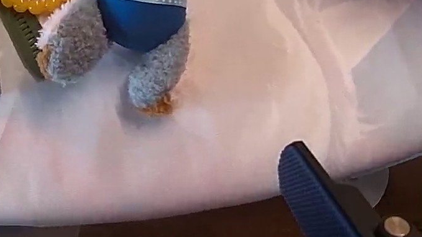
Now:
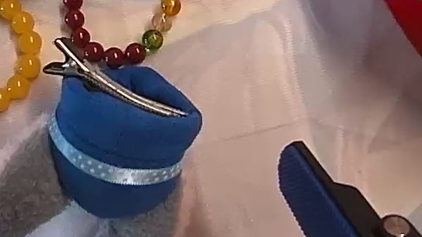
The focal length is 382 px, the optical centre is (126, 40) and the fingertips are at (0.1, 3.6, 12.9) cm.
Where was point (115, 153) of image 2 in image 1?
out of view
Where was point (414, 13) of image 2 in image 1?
out of view
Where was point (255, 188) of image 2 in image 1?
[240, 36]
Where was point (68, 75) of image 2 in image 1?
out of view
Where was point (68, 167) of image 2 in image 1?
[111, 3]
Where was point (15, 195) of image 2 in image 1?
[76, 26]
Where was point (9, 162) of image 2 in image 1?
[70, 9]
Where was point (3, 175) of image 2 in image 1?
[66, 15]
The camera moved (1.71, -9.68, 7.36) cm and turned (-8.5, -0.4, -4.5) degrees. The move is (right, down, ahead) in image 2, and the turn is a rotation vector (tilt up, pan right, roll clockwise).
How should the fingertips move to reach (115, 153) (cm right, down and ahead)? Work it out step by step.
Same point in image 1: out of view, so can't triangulate
Depth by eye ≈ 12.0 cm
Right of the camera ≈ -0.4 cm
Down from the camera ≈ 3.7 cm
Offset = (right, down, depth) - fingertips = (-0.4, 3.7, 12.0) - (0.1, 3.6, 12.9) = (-0.5, 0.1, -0.9) cm
Would the fingertips close on that exact spot? yes
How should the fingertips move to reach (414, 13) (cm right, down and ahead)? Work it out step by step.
Same point in image 1: out of view, so can't triangulate
Depth by eye ≈ 14.3 cm
Right of the camera ≈ 13.6 cm
Down from the camera ≈ -1.2 cm
Offset = (right, down, depth) - fingertips = (13.6, -1.2, 14.3) - (0.1, 3.6, 12.9) = (13.5, -4.8, 1.4) cm
Would the fingertips close on that exact spot? no
